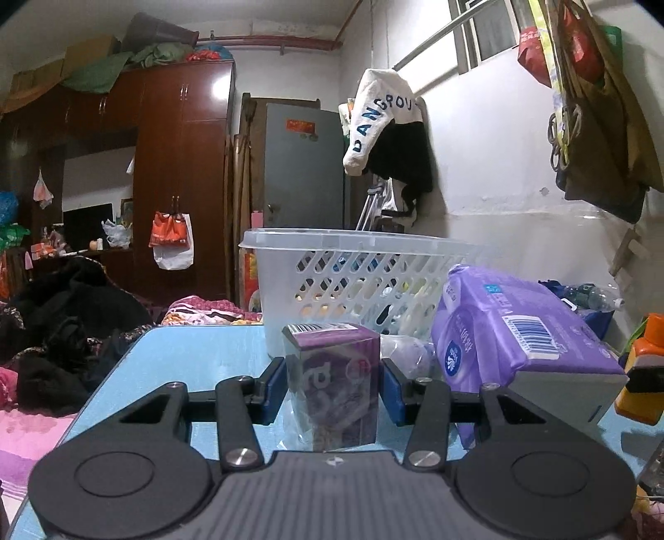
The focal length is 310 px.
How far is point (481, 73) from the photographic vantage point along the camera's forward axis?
0.953 m

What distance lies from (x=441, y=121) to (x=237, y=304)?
206.5 cm

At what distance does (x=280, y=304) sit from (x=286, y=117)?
2.710m

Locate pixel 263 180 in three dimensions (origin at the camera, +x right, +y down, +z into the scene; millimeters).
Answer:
(-610, -1001, 2526)

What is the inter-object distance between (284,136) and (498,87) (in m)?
2.008

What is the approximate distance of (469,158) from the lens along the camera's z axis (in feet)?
3.763

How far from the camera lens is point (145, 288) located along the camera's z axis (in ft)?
7.141

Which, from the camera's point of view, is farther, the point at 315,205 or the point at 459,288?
the point at 315,205

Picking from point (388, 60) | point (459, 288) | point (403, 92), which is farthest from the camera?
point (388, 60)

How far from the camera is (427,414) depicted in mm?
82

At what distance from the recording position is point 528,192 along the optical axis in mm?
876

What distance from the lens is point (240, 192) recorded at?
2.530m

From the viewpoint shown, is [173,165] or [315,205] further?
[315,205]

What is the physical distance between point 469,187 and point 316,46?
8.313 ft

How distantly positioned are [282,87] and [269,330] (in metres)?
3.114

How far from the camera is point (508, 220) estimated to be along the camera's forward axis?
0.985m

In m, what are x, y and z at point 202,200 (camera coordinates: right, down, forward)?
(-1.012, -0.739, 2.179)

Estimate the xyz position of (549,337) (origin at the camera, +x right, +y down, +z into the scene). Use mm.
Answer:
(108, 20, 128)

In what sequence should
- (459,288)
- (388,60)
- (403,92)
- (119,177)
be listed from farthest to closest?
1. (119,177)
2. (388,60)
3. (403,92)
4. (459,288)

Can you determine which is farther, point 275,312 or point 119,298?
point 119,298

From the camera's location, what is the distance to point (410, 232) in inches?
66.22

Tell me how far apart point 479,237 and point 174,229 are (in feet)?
6.726

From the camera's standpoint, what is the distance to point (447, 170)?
1298 mm
